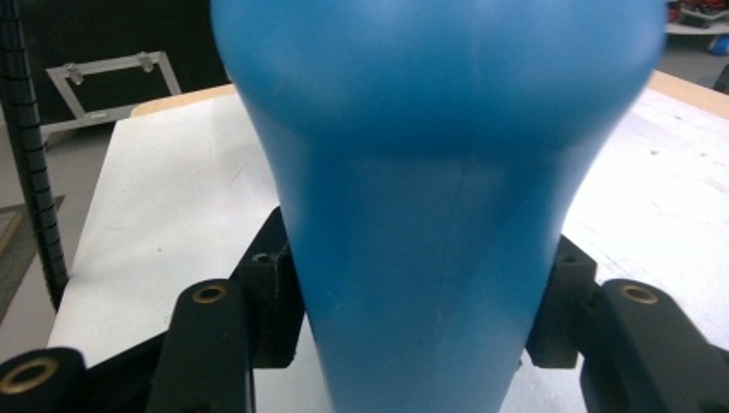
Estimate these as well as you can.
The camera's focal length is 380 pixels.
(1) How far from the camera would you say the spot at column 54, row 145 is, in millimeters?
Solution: 1634 millimeters or so.
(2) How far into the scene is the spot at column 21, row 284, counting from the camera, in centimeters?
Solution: Close to 106.7 centimeters.
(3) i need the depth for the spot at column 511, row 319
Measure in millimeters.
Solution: About 67 millimeters from the camera.
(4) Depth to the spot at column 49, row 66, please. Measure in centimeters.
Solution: 136.7 centimeters, roughly.
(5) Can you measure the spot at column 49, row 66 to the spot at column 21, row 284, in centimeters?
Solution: 81.8 centimeters or so.
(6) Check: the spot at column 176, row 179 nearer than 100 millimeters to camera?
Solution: No
